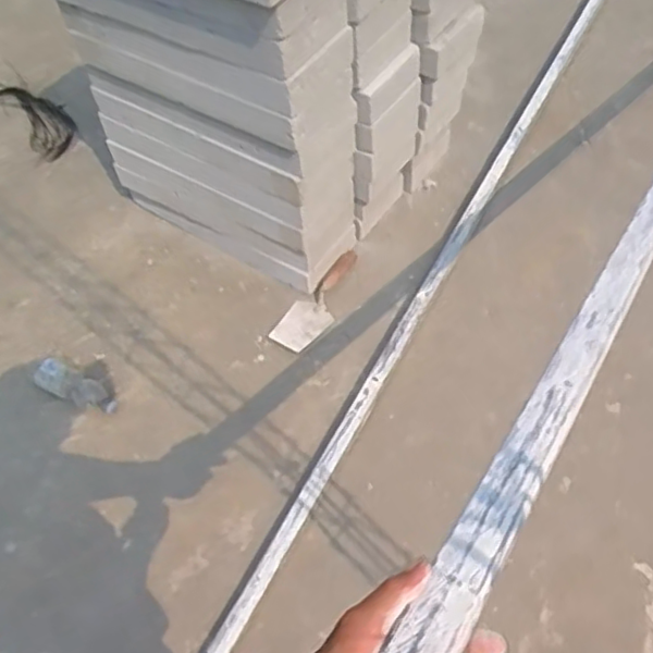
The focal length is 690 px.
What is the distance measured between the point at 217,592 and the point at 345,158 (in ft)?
3.05

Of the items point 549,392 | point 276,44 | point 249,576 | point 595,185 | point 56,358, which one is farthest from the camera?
point 595,185

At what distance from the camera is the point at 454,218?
180.7 centimetres

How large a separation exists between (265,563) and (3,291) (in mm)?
1095

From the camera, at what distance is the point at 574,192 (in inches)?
72.49

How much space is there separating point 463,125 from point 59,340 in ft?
4.29

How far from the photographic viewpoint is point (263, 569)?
129.6 cm

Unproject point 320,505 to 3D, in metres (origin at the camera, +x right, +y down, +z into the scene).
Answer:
(-0.012, 0.355, 1.368)

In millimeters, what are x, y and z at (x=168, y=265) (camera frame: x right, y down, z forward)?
(-422, -164, 1839)

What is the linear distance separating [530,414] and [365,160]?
1.08 meters

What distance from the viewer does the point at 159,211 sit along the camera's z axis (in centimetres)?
189.6

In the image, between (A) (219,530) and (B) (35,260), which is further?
(B) (35,260)

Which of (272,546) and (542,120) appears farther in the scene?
(542,120)

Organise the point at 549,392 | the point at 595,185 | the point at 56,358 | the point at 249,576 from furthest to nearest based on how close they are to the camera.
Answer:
the point at 595,185 > the point at 56,358 > the point at 249,576 > the point at 549,392

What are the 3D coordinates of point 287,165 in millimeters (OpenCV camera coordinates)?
(-77, -322, 1382)

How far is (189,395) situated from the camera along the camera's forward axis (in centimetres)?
158.6

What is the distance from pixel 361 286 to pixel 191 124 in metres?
0.56

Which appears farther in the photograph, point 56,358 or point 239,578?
point 56,358

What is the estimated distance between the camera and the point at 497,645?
1.459 feet

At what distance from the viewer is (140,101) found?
1.59m

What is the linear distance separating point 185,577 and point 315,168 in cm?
85.7

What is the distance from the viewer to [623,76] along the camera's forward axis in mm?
2110

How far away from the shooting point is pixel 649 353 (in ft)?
5.12
